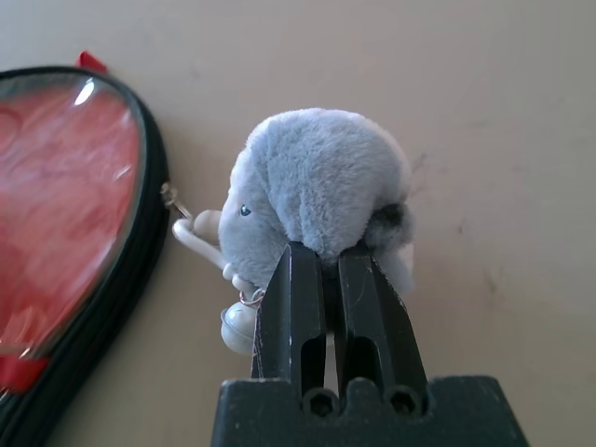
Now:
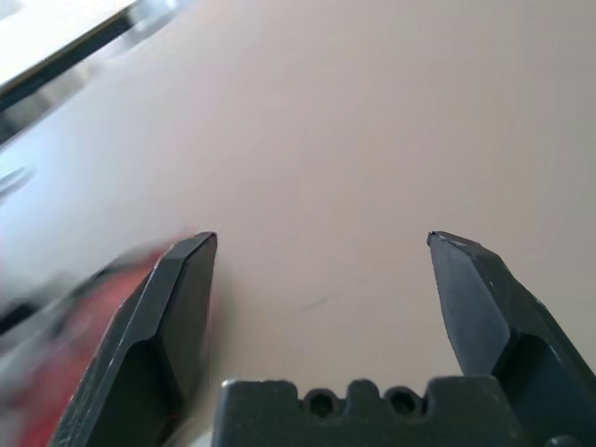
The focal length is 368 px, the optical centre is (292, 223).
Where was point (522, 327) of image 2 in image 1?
on the gripper
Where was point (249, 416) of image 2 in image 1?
on the gripper
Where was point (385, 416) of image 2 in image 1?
on the gripper
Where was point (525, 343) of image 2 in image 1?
on the gripper
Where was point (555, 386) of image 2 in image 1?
on the gripper
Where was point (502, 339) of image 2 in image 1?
on the gripper
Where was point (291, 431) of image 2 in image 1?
on the gripper
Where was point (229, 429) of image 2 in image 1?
on the gripper
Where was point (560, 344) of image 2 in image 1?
on the gripper
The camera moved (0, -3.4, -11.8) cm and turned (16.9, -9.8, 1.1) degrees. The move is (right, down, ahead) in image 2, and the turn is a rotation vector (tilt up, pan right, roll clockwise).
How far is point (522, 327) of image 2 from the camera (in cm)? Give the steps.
Same point in image 1: it moves with the camera, so can't triangulate
Estimated depth: about 7.6 cm
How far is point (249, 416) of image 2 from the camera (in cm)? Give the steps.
Same point in image 1: it moves with the camera, so can't triangulate
Estimated depth: about 5.6 cm
